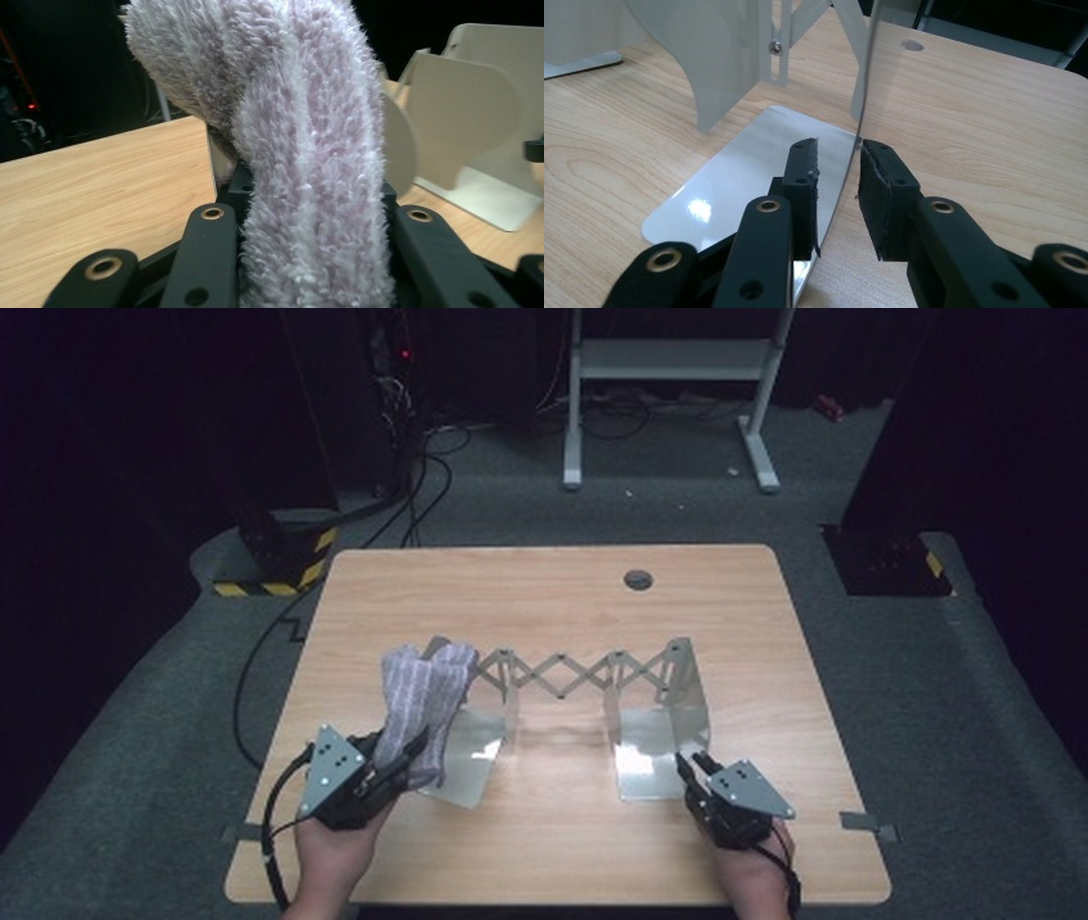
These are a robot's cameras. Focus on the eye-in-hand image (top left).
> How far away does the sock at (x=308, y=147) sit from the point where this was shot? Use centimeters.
7.0 cm.
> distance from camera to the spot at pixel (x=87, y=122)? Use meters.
Somewhere near 1.602 m.
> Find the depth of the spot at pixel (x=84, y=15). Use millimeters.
I'd say 1294 mm.
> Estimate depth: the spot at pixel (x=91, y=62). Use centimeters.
Approximately 141.4 cm.
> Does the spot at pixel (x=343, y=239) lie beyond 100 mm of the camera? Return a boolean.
false
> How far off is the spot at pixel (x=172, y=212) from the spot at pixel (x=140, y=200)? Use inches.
Around 2.0 in, point to point.
